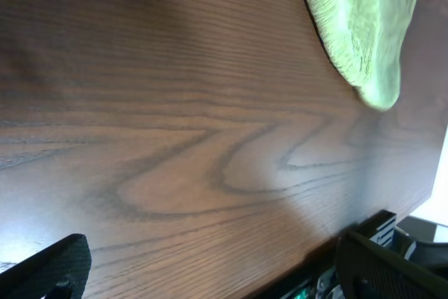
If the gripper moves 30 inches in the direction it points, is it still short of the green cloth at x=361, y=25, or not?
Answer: no
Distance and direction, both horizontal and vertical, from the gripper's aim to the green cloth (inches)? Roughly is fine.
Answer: right 7 inches / up 3 inches
